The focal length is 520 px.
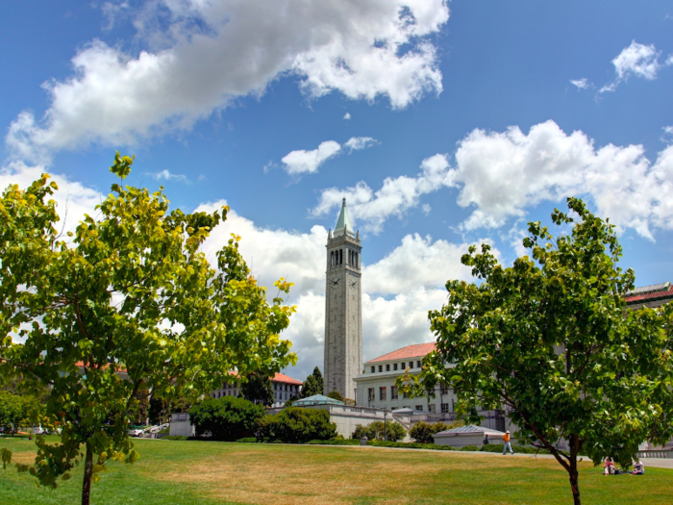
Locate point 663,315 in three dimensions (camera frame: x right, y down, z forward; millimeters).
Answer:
(7160, 1388, 11414)

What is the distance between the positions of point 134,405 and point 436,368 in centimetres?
651

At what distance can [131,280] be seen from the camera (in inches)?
402

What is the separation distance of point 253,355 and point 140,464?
2406 cm

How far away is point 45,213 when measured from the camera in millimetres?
10680

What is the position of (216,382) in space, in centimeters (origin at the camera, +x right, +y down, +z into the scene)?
(-262, 284, 1142)

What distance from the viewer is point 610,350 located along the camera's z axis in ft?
34.9

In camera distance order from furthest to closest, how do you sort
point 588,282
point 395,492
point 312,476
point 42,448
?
1. point 312,476
2. point 395,492
3. point 588,282
4. point 42,448

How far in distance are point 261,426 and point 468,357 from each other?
47.8 meters

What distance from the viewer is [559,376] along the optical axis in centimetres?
1014

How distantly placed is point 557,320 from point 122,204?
9.53 metres

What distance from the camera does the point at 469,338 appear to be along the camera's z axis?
1162 cm

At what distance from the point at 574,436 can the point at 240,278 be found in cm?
844

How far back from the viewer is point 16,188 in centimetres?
1045

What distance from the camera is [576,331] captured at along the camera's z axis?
11.4 m

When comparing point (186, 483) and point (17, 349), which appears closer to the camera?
point (17, 349)

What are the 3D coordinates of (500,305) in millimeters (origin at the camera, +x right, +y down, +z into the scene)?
(4098, 1322, 13047)

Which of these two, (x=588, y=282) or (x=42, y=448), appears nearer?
(x=42, y=448)

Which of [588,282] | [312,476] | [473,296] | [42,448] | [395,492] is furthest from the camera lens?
[312,476]

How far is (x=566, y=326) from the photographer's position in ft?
37.5

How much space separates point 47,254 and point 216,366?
3.91m

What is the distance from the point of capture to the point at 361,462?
105ft

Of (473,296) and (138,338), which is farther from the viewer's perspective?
(473,296)
